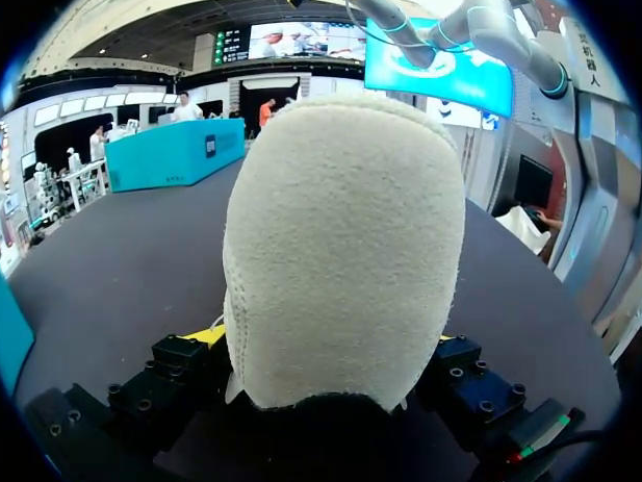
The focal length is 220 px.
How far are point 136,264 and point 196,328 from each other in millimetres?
119

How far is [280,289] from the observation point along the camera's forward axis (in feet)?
0.15

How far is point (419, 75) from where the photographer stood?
40.70 inches

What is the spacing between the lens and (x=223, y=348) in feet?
0.25

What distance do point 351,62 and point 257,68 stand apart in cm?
244.1

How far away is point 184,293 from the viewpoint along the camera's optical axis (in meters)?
0.15

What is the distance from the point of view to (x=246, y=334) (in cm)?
5.0

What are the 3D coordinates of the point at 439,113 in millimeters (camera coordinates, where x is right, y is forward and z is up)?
(2317, 3313, 2475)

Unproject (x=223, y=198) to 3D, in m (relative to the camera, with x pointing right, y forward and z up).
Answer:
(-0.160, 0.332, 0.071)

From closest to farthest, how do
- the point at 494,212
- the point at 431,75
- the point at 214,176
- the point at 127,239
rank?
the point at 127,239 < the point at 214,176 < the point at 431,75 < the point at 494,212

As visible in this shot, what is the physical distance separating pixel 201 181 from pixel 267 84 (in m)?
5.73

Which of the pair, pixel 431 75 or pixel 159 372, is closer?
pixel 159 372

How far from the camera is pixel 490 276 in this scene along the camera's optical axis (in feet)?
0.63

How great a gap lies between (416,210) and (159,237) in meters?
0.27

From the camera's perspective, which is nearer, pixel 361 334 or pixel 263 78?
pixel 361 334

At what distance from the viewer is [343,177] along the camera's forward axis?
0.04 m

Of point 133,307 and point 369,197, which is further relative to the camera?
point 133,307

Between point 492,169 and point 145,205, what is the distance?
86.00 inches

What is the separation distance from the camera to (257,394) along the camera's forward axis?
0.05 m

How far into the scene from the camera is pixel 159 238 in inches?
8.37

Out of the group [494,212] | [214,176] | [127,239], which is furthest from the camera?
[494,212]

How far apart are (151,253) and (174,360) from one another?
0.19 meters

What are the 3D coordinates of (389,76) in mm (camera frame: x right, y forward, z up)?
(475, 1146, 1127)
